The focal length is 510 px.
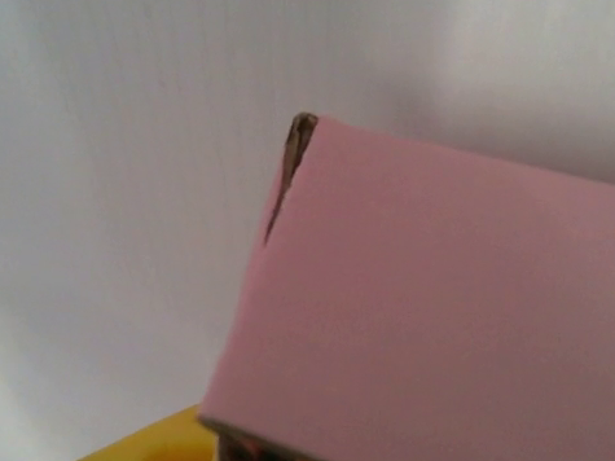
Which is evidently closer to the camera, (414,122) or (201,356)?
(414,122)

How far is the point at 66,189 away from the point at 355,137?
0.082 metres

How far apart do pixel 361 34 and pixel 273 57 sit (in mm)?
15

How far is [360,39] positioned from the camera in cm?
7.4

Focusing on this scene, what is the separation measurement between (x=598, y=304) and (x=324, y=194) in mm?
33

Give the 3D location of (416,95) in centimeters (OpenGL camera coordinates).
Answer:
(1.6, 2.0, -7.7)

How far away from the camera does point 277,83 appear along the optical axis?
8.3 cm

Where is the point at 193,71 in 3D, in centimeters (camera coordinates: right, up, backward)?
(-2.0, 2.7, -8.6)

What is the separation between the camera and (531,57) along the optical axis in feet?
0.226

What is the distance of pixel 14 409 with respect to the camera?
0.215 m

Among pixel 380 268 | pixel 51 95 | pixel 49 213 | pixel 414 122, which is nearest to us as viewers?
pixel 380 268

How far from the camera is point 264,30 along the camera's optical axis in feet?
0.256

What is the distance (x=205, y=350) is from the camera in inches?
5.15

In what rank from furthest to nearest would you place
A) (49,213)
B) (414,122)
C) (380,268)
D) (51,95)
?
(49,213), (51,95), (414,122), (380,268)

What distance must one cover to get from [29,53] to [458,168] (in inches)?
3.40

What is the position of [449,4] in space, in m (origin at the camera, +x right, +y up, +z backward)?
(0.019, 0.030, -0.068)

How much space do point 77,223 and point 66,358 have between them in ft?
0.218

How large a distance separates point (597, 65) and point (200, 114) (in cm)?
6.1

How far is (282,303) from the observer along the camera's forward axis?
0.055m

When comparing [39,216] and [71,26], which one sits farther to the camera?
[39,216]

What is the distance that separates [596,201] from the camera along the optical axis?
0.209 ft

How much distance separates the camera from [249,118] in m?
0.087

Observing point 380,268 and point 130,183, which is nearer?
point 380,268
